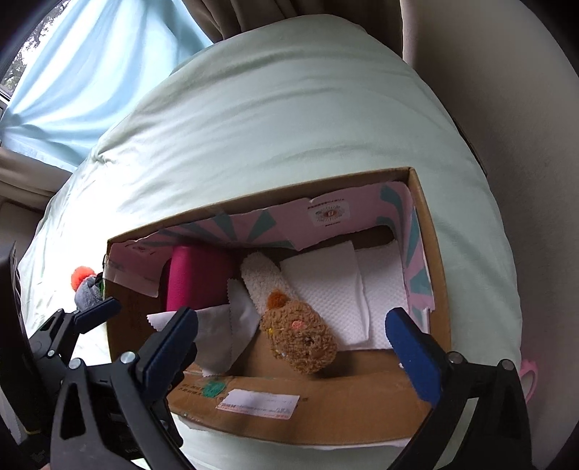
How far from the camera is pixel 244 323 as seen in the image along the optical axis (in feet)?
0.72

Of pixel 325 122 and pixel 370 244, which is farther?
pixel 325 122

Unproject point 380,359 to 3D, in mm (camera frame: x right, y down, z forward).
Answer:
(85, 105, 176)

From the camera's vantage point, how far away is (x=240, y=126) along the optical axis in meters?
0.30

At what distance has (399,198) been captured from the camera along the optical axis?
0.444ft

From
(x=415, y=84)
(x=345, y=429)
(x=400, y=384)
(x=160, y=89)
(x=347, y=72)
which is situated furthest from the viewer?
(x=160, y=89)

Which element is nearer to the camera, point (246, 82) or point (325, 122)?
point (325, 122)

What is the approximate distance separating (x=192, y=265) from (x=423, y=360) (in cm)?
19.0

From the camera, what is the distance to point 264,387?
17.7 centimetres

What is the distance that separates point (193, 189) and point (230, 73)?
0.874 feet

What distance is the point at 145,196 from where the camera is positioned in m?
0.34

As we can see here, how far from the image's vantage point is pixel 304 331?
0.16m

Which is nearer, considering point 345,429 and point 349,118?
point 345,429

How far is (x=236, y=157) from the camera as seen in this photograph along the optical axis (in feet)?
0.94

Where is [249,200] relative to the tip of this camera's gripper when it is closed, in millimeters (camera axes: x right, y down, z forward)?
(-28, -68, 15)

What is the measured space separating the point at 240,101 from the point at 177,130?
14.2 cm

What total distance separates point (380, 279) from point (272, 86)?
332mm

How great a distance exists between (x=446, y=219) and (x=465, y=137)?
1.215 ft

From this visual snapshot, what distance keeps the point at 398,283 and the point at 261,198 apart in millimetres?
130

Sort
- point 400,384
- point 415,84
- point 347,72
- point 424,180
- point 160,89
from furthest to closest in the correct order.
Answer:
point 160,89
point 347,72
point 415,84
point 424,180
point 400,384

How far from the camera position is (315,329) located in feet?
0.53

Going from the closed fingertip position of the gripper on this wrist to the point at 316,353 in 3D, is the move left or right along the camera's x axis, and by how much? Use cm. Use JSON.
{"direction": "right", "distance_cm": 2.0}

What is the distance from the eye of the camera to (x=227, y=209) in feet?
0.50

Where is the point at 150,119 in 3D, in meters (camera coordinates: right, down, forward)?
(-0.334, -0.308, 0.390)

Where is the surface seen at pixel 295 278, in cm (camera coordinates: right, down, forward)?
(0.6, 3.0, 21.7)

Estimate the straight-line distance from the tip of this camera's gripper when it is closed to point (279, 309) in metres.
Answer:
0.05

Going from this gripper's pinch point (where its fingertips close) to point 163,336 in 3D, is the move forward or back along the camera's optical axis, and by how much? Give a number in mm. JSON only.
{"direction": "back", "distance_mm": 48}
